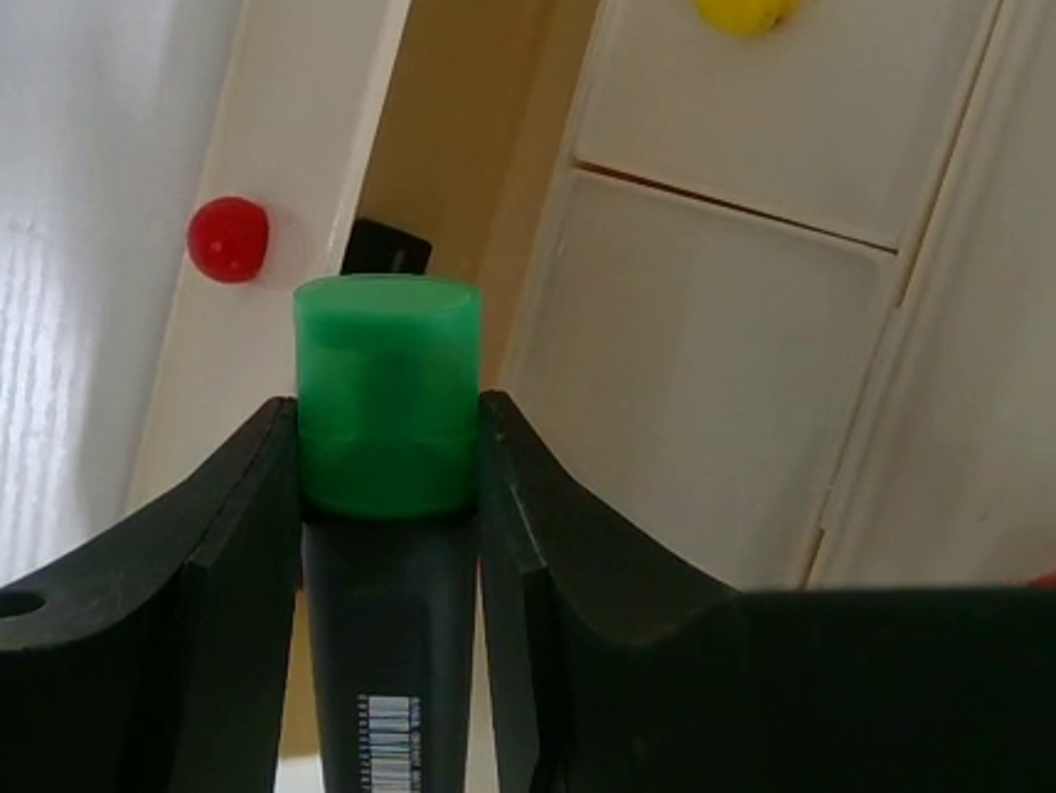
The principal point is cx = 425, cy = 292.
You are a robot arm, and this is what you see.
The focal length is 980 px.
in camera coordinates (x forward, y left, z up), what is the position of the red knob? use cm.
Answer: [20.8, 4.2, 1.1]
